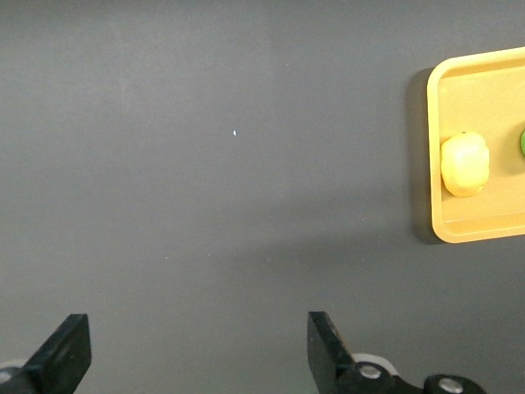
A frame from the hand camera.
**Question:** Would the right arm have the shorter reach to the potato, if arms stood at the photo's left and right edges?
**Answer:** Yes.

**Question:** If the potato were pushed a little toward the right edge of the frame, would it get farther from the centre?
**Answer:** Yes.

